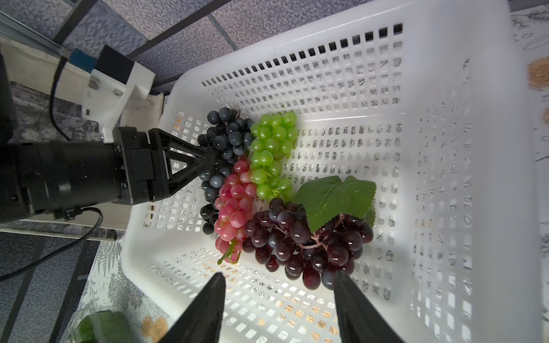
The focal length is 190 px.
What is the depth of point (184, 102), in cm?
29.4
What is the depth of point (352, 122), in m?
0.239
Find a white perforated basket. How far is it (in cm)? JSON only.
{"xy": [445, 149], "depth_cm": 13.9}
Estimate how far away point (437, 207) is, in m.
0.140
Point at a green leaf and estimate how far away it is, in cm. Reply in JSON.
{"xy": [335, 197], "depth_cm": 16.8}
